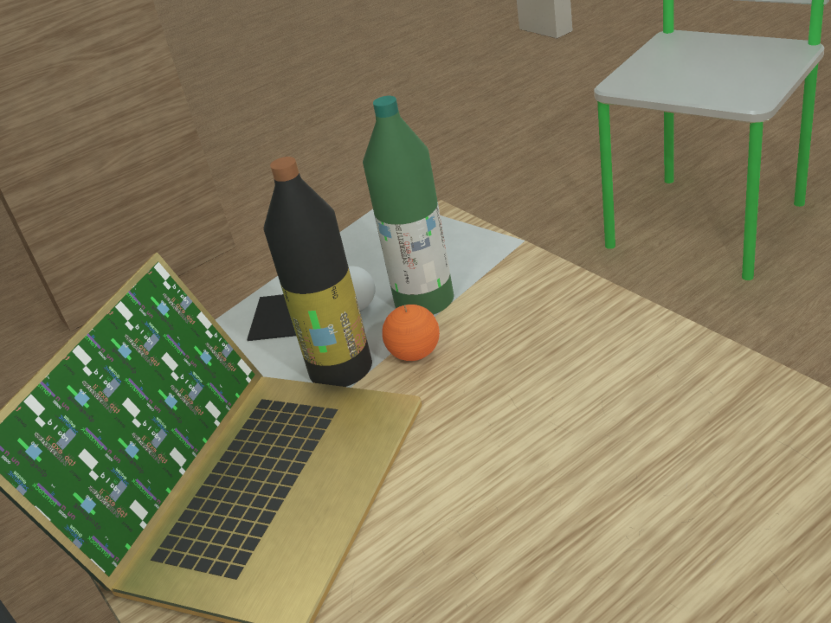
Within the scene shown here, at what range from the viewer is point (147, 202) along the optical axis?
8.569 feet

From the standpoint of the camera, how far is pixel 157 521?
3.440 feet

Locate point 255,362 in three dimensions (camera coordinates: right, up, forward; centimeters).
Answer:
(-22.3, -7.2, 127.9)

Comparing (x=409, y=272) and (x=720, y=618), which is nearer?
(x=720, y=618)

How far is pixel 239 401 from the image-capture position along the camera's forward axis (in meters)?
1.191

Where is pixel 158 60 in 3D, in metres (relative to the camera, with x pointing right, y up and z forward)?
(-0.693, 0.679, 2.470)

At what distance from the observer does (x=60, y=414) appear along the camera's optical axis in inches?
39.08

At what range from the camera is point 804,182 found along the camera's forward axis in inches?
97.35

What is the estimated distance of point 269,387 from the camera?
1.211m

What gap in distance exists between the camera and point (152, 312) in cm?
112.4

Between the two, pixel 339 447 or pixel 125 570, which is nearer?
pixel 125 570

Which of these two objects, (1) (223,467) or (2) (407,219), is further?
(2) (407,219)

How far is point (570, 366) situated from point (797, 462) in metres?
0.296

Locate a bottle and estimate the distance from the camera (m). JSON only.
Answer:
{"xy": [407, 211], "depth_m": 1.198}

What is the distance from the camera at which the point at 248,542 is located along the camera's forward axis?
1000 millimetres

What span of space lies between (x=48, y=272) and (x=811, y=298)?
198.5cm

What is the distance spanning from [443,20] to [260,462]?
347.4 centimetres

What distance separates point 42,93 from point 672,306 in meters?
1.670
